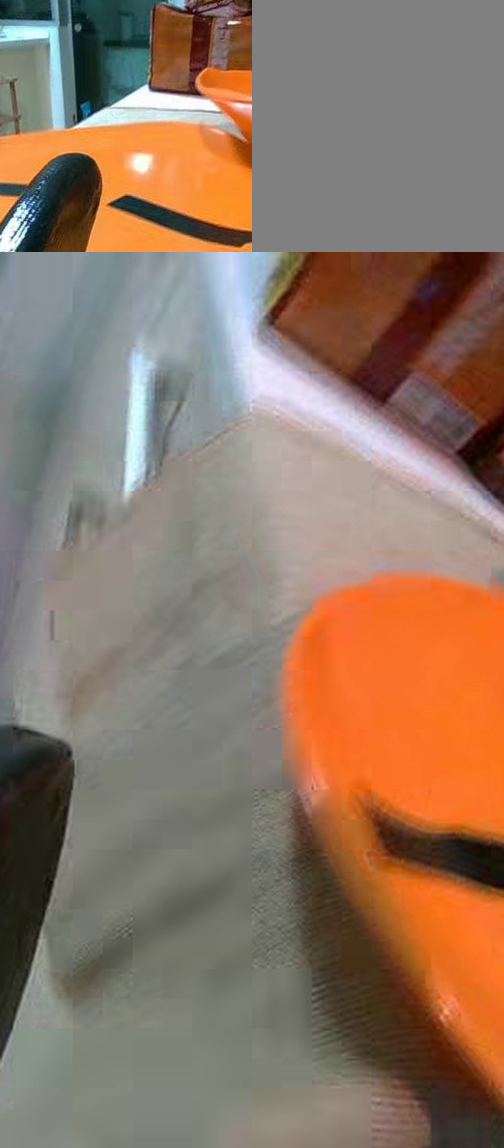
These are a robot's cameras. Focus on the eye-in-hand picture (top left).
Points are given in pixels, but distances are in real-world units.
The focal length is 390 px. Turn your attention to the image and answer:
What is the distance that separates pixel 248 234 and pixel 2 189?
0.140 m

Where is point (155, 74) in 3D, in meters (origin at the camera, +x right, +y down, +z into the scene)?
(0.046, -0.077, 0.600)

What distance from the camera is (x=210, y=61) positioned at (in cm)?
56.0

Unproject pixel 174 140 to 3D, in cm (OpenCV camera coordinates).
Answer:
(3.9, 1.2, 30.9)

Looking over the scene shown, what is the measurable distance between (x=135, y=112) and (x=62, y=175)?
1.219 ft

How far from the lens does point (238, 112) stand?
0.782ft

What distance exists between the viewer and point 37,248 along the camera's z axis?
66 mm

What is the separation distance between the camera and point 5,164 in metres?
0.265

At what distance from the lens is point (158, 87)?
60.3 cm

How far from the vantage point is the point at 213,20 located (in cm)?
54.3

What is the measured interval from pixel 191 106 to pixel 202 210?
0.315m

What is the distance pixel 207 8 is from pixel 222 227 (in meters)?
0.431

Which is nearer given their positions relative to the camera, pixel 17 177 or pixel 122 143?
pixel 17 177

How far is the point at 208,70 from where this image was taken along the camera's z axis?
332 mm

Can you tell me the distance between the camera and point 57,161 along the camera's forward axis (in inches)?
3.76

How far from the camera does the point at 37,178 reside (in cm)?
8.8

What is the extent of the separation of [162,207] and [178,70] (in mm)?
404

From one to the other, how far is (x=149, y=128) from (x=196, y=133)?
4.2 centimetres

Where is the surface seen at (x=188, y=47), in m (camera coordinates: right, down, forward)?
(0.091, -0.112, 0.566)
